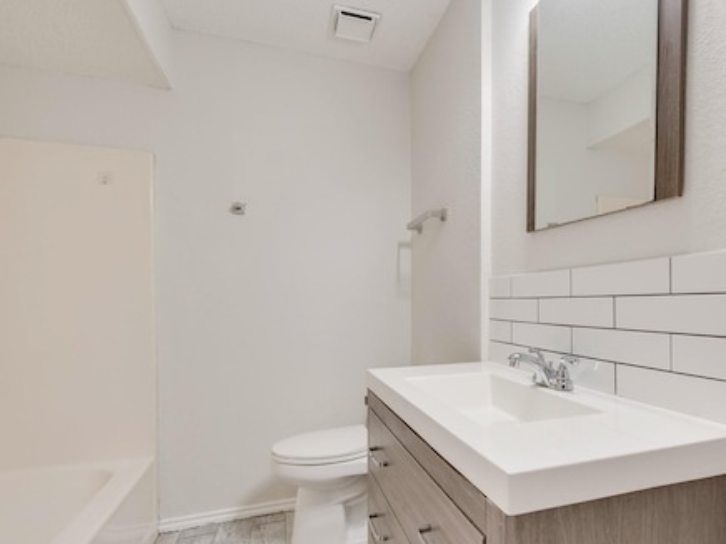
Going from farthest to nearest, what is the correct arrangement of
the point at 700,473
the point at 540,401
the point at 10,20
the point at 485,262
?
the point at 10,20 > the point at 485,262 > the point at 540,401 > the point at 700,473

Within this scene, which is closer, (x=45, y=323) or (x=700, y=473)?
(x=700, y=473)

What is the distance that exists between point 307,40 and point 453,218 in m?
1.16

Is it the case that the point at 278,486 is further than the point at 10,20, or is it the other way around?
the point at 278,486

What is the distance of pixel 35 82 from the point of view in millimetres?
2043

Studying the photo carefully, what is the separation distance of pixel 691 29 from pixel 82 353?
7.65ft

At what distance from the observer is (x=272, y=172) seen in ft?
7.23

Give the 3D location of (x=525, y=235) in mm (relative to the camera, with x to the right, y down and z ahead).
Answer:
(517, -113, 1284)

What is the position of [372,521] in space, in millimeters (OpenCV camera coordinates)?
(34, 718, 1184)

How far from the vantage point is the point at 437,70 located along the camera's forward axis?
197 cm

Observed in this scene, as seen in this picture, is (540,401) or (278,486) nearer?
(540,401)

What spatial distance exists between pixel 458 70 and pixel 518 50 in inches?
16.6

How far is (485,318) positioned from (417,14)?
1.37m

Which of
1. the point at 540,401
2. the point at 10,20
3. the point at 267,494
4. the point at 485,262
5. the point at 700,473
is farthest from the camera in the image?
the point at 267,494

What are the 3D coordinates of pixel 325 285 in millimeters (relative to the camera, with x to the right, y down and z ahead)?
(-168, 76, 2221)

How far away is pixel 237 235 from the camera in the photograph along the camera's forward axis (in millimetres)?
2159

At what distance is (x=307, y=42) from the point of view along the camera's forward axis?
2181 millimetres

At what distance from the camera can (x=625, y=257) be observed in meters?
0.89

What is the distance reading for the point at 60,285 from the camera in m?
2.00

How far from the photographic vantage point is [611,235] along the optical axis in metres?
0.94

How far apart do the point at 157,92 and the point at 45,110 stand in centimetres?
42

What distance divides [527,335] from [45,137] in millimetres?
2095

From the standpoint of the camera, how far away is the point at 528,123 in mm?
1269
